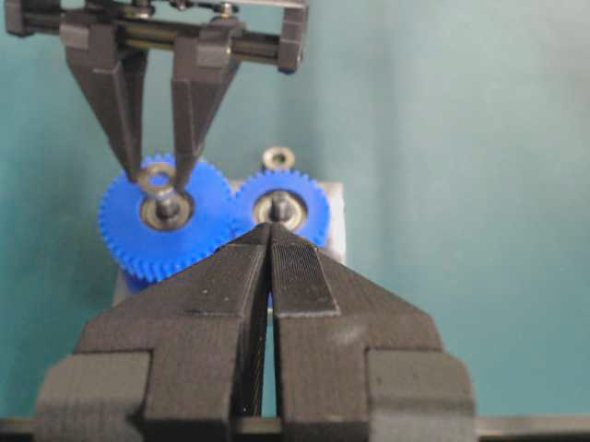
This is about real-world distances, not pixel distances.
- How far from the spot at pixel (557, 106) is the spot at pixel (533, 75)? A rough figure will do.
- 4 cm
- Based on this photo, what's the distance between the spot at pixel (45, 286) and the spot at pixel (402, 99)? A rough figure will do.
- 31 cm
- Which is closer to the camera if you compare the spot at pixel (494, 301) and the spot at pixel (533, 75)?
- The spot at pixel (494, 301)
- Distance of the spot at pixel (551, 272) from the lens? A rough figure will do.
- 41 cm
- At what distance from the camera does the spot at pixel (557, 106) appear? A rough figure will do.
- 48 cm
